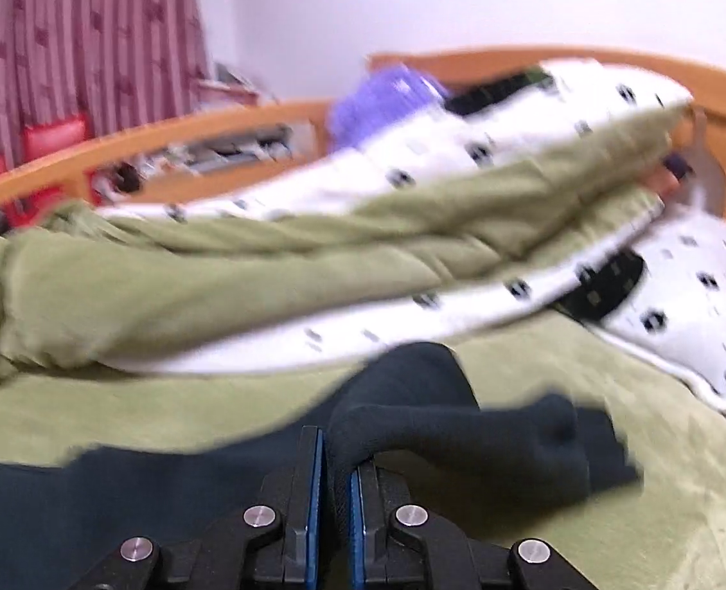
Question: what is distance of the point at (229, 9) to the camera
I need it in m. Digits only.
Answer: 1.845

Question: So how far away from us is the point at (582, 69) in this picture? I need it in m. Digits only.
Answer: 0.462

Question: I'd like the distance from the camera to the point at (220, 175). I need it in m. Digits only.
Answer: 0.970

Question: Could you estimate how far the point at (657, 172) is from the camera? I need it in m. Digits only.
Answer: 0.444

Question: How far is the point at (236, 337) from where the picture was taken? I need it in m. Digits only.
Answer: 0.368

Question: Any idea how far the point at (313, 134) is from the point at (236, 337)? I need it in m. Digits only.
Answer: 0.804

